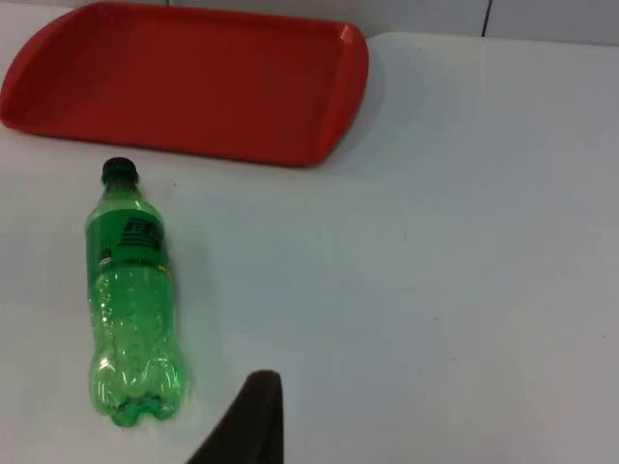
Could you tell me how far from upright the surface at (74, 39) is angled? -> 46°
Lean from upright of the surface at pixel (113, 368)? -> 64°
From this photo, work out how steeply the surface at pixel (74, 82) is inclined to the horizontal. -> 1°
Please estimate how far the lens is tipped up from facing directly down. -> 41°
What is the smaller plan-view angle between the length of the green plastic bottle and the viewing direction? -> 12°
